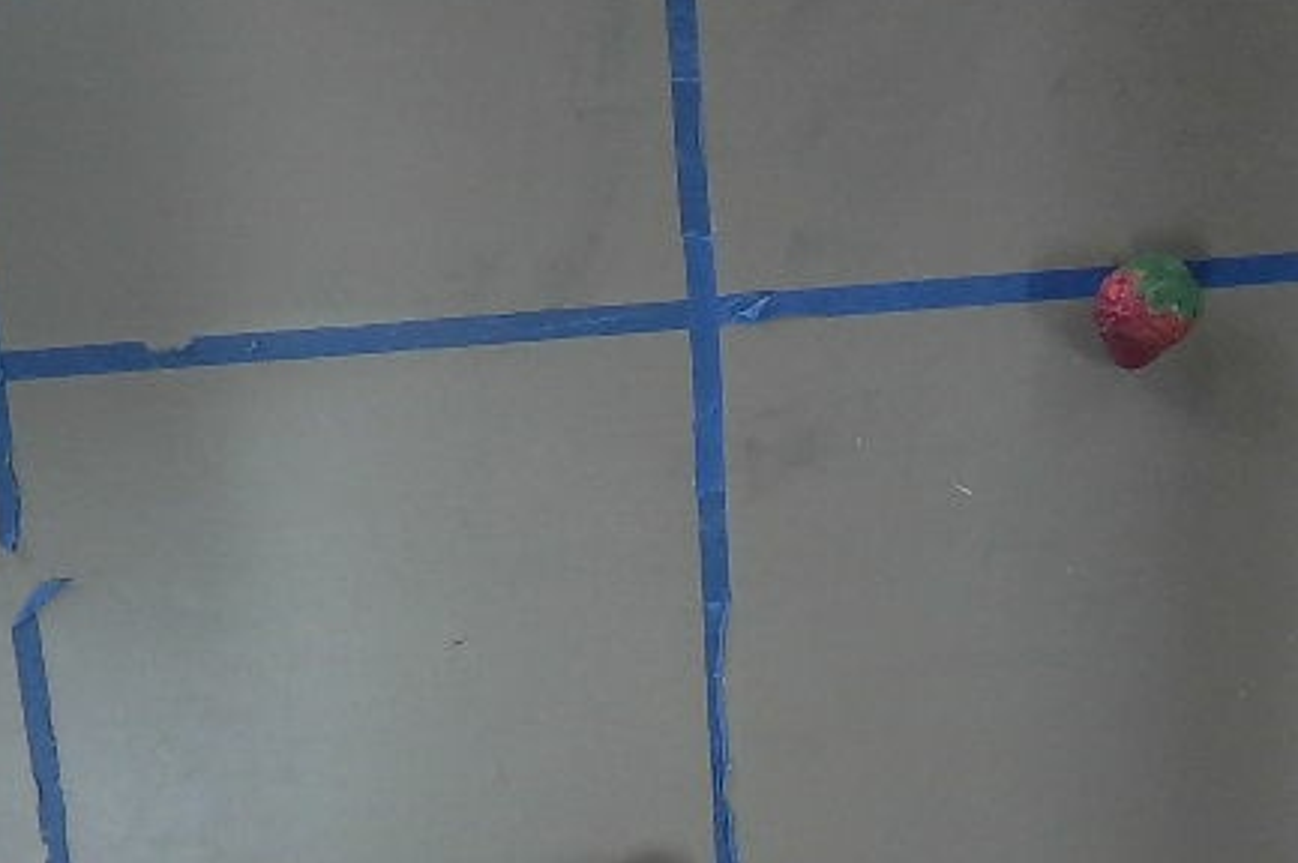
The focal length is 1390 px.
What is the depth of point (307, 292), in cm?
47.0
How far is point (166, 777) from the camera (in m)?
0.50
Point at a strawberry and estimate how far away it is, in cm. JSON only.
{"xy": [1149, 295], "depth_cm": 44.5}
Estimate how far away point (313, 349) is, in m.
0.47
